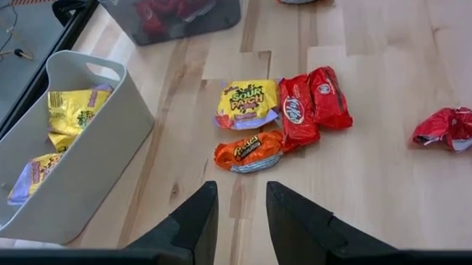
Operator: In terms of the image's left and right, which way does the yellow packet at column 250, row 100 go to reach the white bin at column 50, row 219?
Robot: Left.
Operator: Toward which side of the frame must the red candy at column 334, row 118 be moved to get to the white bin at column 50, row 219? Say left or right.
Robot: Left.
Operator: As seen in this image, should the gripper go up or down to move away from the white bin at column 50, row 219?
Robot: Up.
Operator: The yellow packet doesn't move. Which direction in the frame, up or down, does the white bin at column 50, row 219 have to travel to reach it?
Robot: Up.
